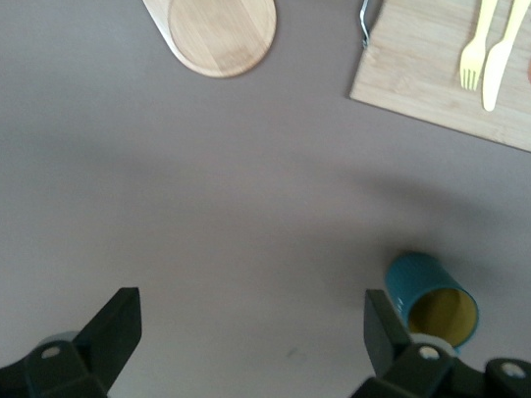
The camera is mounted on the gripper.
<question>how far do the fingers have to go forward to get to the cup
(Unit: centimeters) Use a full sentence.</question>
<answer>Along where the gripper points, the separation between its tips and the cup is 28.6 cm.</answer>
<question>Tell me whether the hand should shift up or down, as the wrist camera sees it, to point at the cup. Use a full sentence.</question>
<answer>In the gripper's camera frame, the direction toward the cup is down.</answer>
<question>Could you tell me how far to the left or right the cup is from the fingers, in centimeters? Use a full sentence.</question>
<answer>In the left-right direction, the cup is displaced from the claw by 21.5 cm right.</answer>
